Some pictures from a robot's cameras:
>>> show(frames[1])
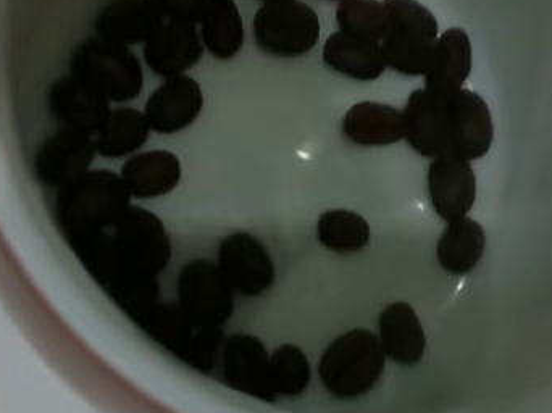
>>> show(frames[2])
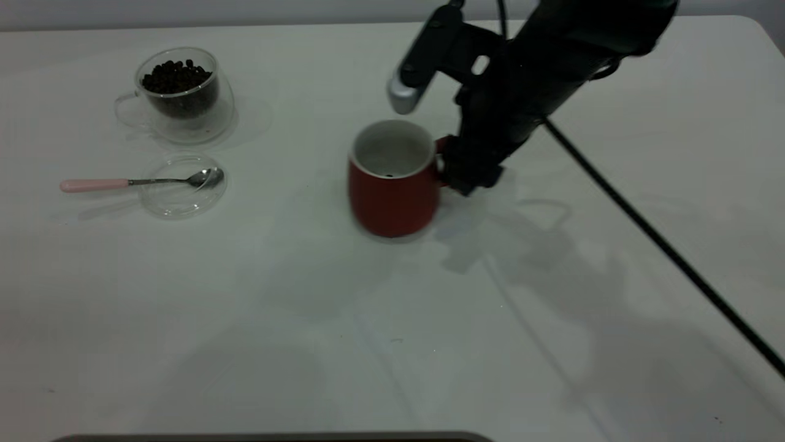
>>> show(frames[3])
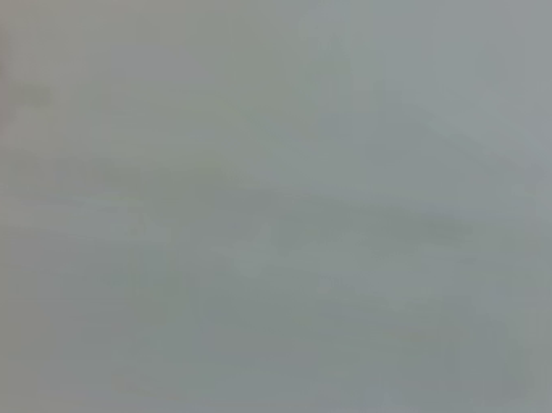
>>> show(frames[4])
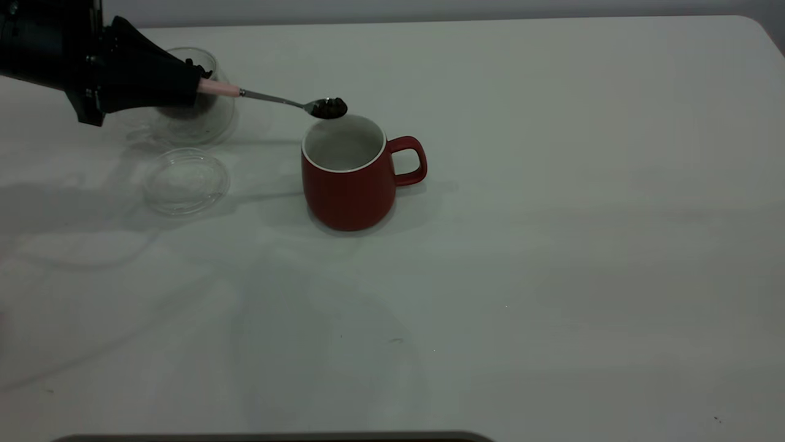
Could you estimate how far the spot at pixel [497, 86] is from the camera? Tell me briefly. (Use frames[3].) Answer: 23.0 in or so.
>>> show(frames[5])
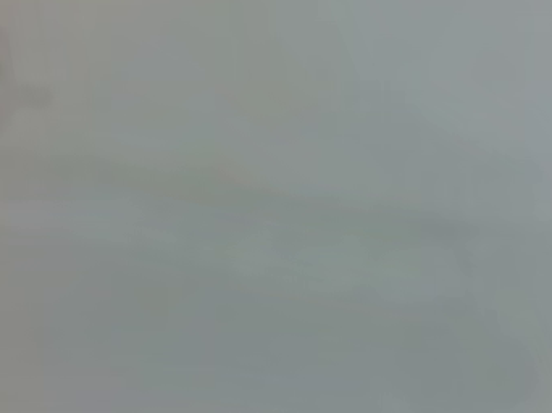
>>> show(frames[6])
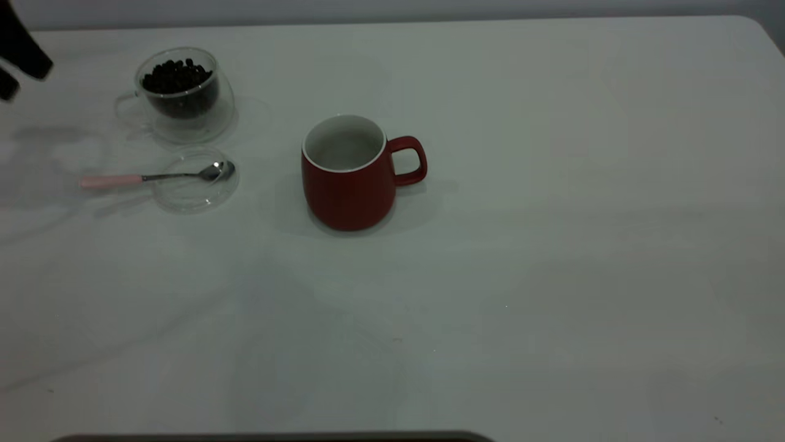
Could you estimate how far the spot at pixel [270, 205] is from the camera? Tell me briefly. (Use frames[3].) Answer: The camera is 21.3 in from the spot at pixel [270, 205].
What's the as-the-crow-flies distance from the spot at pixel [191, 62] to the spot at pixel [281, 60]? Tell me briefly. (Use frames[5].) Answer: Best guess: 2.1 in.
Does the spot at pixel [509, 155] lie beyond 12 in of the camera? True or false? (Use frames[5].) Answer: true
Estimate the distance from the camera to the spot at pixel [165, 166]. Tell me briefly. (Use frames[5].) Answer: 21.8 in or so.
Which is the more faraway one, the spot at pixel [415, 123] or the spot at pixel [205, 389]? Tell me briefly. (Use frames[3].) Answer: The spot at pixel [415, 123] is the farther one.
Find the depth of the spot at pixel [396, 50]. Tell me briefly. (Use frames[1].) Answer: Close to 7.2 in.
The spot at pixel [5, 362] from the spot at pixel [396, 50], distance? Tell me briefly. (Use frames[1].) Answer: 3.5 in or so.
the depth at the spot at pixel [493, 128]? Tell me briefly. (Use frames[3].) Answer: I'd say 22.4 in.
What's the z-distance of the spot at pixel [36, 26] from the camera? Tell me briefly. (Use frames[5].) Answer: I'd say 23.8 in.
